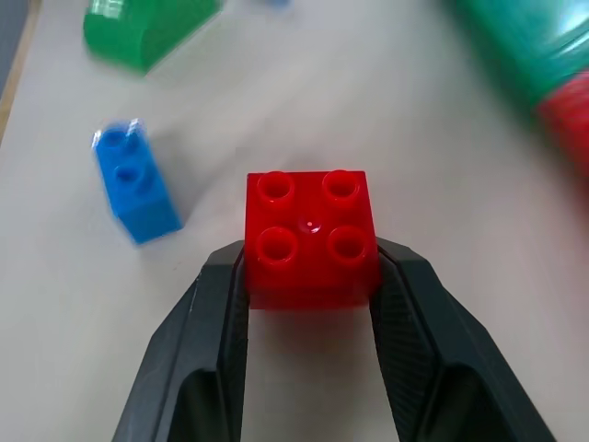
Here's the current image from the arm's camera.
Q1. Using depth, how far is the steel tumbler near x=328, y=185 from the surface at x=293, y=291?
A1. No steel tumbler in view, so I can't say.

Q2. Find the red block. Give the pixel, then the depth in meters.
A2. x=311, y=238, 0.084 metres

